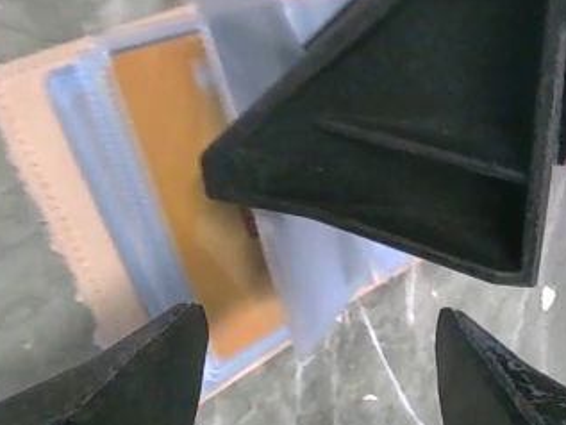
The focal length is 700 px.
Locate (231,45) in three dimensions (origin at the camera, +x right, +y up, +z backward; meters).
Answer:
(-0.013, 0.044, -0.187)

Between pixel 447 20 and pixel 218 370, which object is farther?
pixel 218 370

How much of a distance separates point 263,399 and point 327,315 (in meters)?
0.036

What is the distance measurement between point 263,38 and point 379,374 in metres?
0.120

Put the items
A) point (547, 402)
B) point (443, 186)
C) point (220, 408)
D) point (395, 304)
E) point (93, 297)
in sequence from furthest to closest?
point (395, 304)
point (220, 408)
point (93, 297)
point (443, 186)
point (547, 402)

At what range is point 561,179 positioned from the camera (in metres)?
0.297

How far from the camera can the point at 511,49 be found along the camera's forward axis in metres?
0.121

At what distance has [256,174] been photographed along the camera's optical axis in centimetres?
16.0

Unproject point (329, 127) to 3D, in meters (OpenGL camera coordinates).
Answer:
(0.010, 0.017, -0.146)

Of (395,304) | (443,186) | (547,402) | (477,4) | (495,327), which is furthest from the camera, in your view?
(495,327)

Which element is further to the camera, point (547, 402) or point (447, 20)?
point (447, 20)

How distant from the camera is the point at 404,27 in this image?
0.421 feet

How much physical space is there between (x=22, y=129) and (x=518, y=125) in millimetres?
121

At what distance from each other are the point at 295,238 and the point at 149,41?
0.067 metres

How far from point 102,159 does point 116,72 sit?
2.4 cm

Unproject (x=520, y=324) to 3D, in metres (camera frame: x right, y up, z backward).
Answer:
(0.100, -0.047, -0.284)

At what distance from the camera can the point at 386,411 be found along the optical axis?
24.5cm

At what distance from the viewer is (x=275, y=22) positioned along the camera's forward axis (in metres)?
0.212

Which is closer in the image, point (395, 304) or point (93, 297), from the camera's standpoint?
point (93, 297)

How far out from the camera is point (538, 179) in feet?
0.391

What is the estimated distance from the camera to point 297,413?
22.5 cm

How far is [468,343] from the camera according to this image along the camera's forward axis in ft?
0.388
